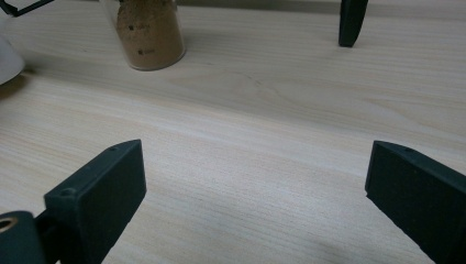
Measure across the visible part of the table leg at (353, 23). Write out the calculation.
Physical span ≈ 2.8 cm
Opposite edges: (340, 22), (362, 24)
Apparent span = √((362 − 340)² + (24 − 22)²) = 22 px
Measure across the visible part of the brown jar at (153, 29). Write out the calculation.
Physical span ≈ 8.1 cm
Opposite edges: (119, 37), (178, 24)
Apparent span = √((178 − 119)² + (37 − 24)²) = 60 px
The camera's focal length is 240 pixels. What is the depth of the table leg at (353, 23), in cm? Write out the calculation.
Depth = focal length × physical span ÷ apparent span = 240 × 2.8 ÷ 22 = 30.5 cm
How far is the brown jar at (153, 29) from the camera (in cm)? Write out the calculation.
Depth = focal length × physical span ÷ apparent span = 240 × 8.1 ÷ 60 = 32.4 cm
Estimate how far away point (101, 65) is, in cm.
37.0
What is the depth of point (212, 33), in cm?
41.9
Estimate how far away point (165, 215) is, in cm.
19.0
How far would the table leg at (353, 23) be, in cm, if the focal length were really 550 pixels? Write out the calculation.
Depth = focal length × physical span ÷ apparent span = 550 × 2.8 ÷ 22 = 70.0 cm
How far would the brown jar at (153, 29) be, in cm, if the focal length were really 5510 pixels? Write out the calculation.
Depth = focal length × physical span ÷ apparent span = 5510 × 8.1 ÷ 60 = 743.9 cm
